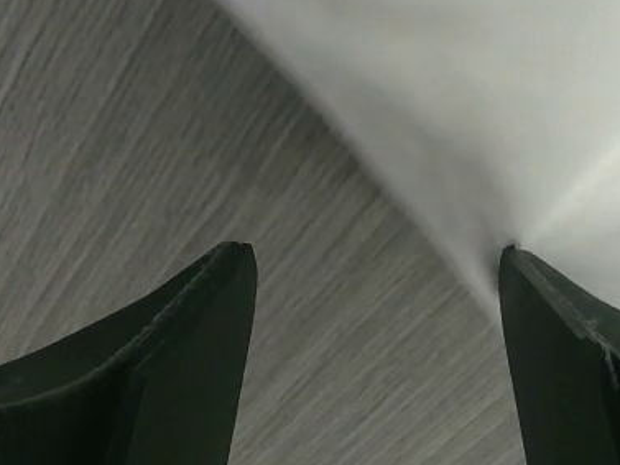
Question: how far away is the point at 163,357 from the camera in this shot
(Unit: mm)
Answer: 92 mm

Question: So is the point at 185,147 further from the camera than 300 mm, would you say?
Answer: nope

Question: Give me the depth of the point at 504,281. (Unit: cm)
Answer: 14.0 cm

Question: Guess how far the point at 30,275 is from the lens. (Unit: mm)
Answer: 209 mm

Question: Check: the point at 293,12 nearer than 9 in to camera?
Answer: yep

